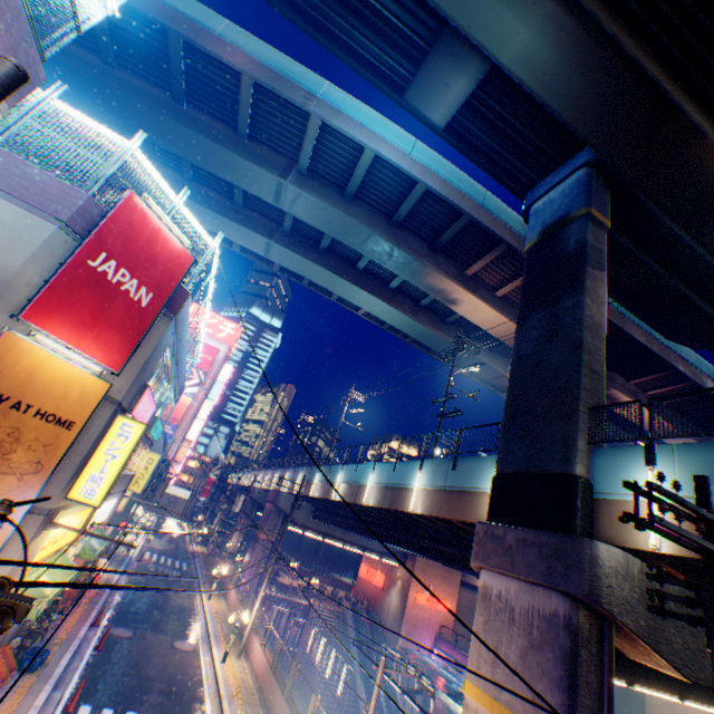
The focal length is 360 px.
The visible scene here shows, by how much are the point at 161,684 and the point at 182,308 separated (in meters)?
15.8

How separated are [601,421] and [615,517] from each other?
3072 millimetres

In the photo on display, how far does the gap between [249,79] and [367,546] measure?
40.2 metres

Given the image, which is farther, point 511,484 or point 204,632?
point 204,632

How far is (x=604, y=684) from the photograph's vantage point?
7973 millimetres

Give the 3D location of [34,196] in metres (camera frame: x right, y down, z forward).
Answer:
(-7.65, -3.79, 8.45)

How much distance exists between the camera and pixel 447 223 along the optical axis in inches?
827

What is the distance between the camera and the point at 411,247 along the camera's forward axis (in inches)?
862

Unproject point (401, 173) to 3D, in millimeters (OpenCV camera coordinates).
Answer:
(2365, -9848, 19156)

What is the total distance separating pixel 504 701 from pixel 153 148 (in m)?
30.5

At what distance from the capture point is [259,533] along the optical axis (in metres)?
35.4

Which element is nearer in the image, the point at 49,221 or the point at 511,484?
the point at 49,221

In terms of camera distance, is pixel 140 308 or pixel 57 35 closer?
pixel 57 35

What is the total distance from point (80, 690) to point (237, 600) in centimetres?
1577

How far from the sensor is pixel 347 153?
752 inches

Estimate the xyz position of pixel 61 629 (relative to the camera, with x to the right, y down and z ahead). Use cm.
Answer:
(-1320, 1220, 1597)

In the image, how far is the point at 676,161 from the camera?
14328mm

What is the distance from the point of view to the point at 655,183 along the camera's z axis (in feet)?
50.1

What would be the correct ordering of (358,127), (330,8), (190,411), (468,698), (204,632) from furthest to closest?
(190,411)
(204,632)
(358,127)
(330,8)
(468,698)

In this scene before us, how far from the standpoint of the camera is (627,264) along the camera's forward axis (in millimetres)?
17828

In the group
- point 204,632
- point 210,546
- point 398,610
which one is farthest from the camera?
point 210,546

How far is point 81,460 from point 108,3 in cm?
1021

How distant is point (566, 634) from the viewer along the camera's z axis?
8336 millimetres
